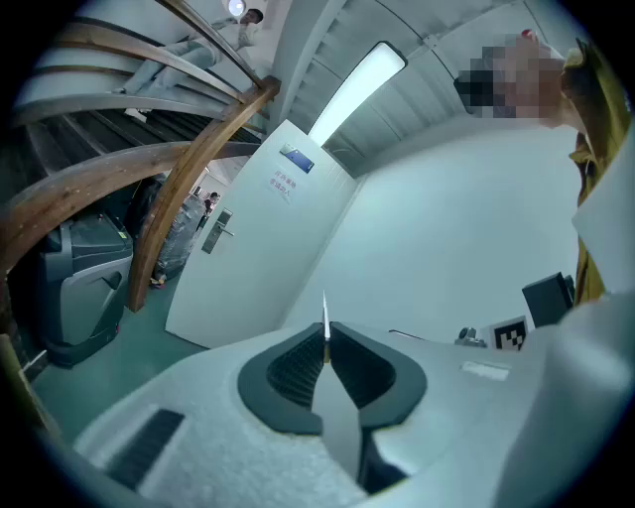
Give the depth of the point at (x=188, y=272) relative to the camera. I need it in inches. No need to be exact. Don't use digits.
Thirty-five inches
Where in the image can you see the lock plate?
(x=218, y=229)
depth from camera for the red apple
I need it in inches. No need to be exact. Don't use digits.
Not visible
